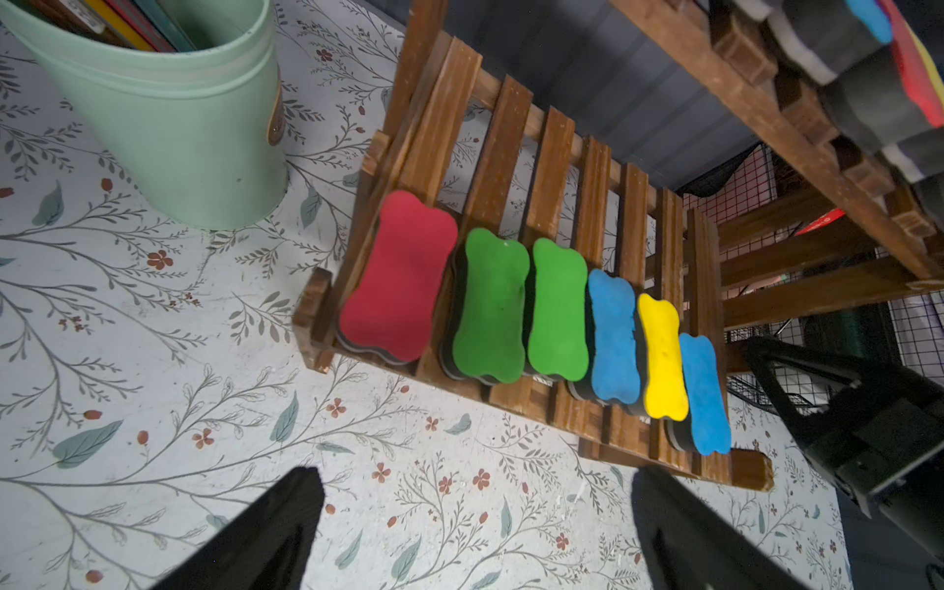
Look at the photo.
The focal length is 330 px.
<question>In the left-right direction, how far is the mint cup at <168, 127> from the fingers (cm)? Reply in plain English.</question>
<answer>Should be 15.8 centimetres to the left.</answer>
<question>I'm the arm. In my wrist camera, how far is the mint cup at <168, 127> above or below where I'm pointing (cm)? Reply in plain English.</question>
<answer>Shift 8.3 centimetres up to line up.</answer>
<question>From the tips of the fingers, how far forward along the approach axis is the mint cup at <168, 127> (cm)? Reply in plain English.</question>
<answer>Still 12.8 centimetres.</answer>
